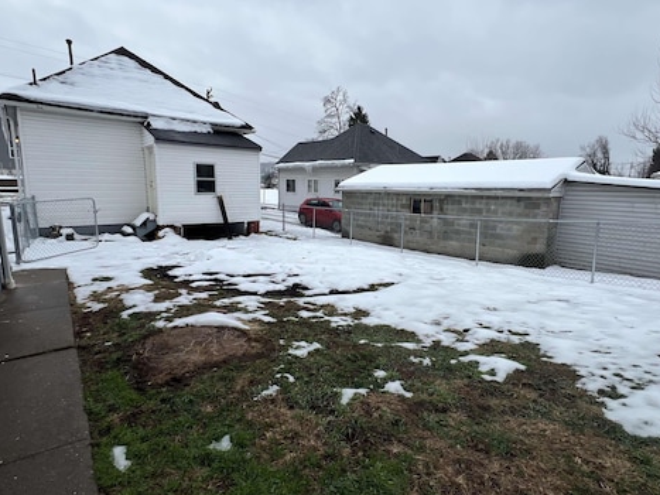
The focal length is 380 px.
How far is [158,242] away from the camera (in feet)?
35.5

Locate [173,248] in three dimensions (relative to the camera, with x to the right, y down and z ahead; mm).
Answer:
(-4101, -10, 10085)

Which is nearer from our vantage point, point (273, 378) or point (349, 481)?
point (349, 481)

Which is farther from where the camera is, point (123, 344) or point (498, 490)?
point (123, 344)

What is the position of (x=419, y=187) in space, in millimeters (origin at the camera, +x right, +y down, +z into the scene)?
(2775, -1897, 11771)

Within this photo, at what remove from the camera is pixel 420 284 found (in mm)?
6713

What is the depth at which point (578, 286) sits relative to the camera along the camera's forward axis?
6.96 meters

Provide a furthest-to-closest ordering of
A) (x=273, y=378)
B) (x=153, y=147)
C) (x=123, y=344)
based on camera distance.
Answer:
(x=153, y=147) → (x=123, y=344) → (x=273, y=378)

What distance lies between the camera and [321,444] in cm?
242

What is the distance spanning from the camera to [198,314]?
477 cm

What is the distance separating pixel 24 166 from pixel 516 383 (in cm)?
1206

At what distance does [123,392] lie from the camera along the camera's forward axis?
300 cm

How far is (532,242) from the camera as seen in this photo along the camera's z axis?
31.6 feet

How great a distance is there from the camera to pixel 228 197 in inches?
509

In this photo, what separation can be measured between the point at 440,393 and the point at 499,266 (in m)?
7.58

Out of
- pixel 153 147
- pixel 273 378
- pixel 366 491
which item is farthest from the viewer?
pixel 153 147

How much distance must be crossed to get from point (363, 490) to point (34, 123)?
1204cm

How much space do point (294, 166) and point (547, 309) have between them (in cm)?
2052

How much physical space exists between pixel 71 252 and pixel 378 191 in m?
8.82

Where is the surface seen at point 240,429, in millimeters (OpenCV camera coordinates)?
(-584, 1189, 2563)

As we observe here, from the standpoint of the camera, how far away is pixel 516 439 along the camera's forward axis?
252 centimetres

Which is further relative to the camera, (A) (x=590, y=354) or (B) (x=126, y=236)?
(B) (x=126, y=236)

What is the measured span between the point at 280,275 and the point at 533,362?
187 inches
